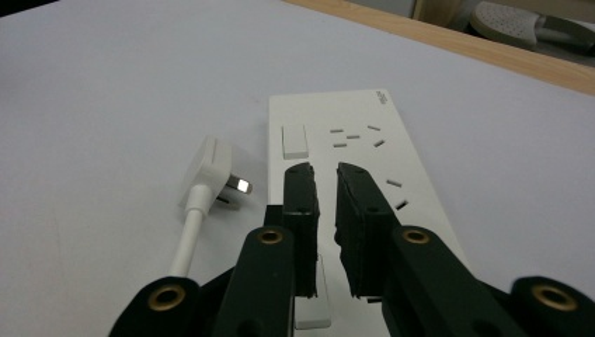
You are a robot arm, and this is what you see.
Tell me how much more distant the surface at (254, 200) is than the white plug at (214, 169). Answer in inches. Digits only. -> 1.3
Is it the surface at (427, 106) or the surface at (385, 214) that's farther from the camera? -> surface at (427, 106)
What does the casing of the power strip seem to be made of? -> It seems to be made of hard plastic.
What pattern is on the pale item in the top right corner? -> Small dots or speckles
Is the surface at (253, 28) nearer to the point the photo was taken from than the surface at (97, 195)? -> no
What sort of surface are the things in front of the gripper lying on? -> They are lying on a plain, pale, flat surface with a wood-coloured edge.
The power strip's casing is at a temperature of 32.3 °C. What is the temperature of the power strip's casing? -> 32.3 °C
